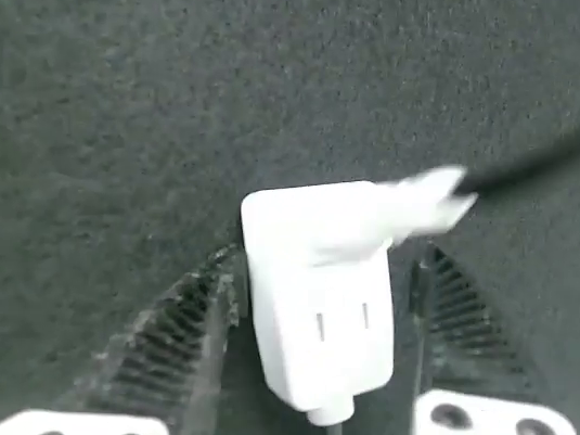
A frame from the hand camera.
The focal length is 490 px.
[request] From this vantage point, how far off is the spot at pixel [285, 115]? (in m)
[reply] Depth: 0.131 m.
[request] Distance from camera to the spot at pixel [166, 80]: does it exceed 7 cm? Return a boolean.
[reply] true
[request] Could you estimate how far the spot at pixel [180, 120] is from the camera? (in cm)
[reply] Close to 11.6 cm.
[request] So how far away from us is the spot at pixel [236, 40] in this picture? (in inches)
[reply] The depth is 4.8 in.
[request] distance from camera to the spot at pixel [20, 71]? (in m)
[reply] Depth: 0.101 m.
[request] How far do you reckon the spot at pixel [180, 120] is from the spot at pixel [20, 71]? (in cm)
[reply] 3.4 cm
